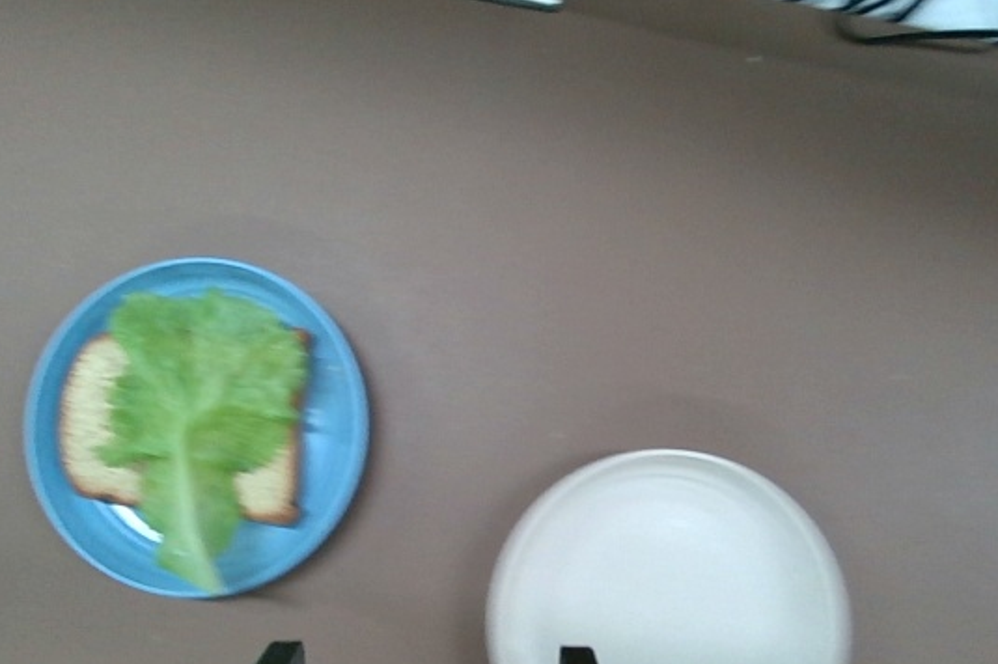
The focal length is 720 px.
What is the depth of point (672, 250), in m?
0.448
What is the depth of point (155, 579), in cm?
41.5
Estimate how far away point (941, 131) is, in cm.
45.0
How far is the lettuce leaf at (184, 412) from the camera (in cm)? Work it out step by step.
Physical span ≈ 12.7 cm
Edges: (142, 509), (234, 299)
Span in pixels = √((234 − 142)² + (509 − 299)²) = 229 px
Depth = focal length × physical span / span in pixels = 720 × 12.7 / 229 = 39.9 cm
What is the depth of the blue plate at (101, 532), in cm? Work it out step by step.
Physical span ≈ 20.1 cm
Edges: (25, 427), (368, 427)
Span in pixels = 368 − 25 = 343 px
Depth = focal length × physical span / span in pixels = 720 × 20.1 / 343 = 42.2 cm
